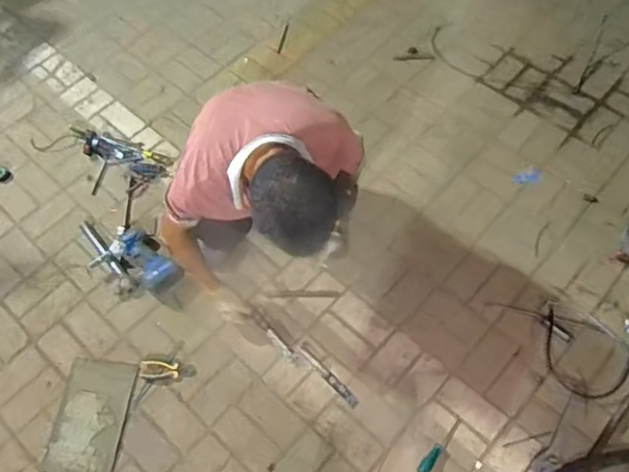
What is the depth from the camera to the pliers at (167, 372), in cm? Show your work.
Edges: (138, 371), (196, 371)
Real size parallel to the image plane ≈ 17.0 cm
Apparent size = 196 − 138 = 58 px
Focal length ≈ 510 px
Distance = focal length × real size / apparent size = 510 × 17.0 / 58 = 149.5 cm
